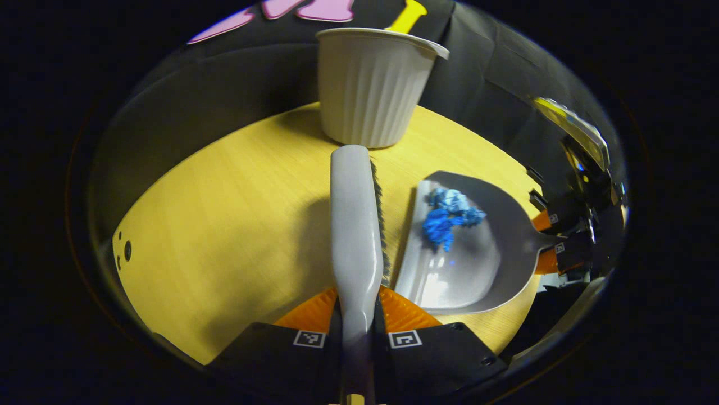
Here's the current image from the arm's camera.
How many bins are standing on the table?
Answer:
one
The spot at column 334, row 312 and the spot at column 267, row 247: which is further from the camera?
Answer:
Looks like the spot at column 267, row 247.
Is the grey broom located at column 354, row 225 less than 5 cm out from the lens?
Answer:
No.
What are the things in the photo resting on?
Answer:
a yellow tabletop
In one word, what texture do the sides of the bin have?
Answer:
ribbed
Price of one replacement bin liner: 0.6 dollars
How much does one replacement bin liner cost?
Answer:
0.6 dollars
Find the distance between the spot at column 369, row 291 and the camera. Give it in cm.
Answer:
That's 9.8 cm.
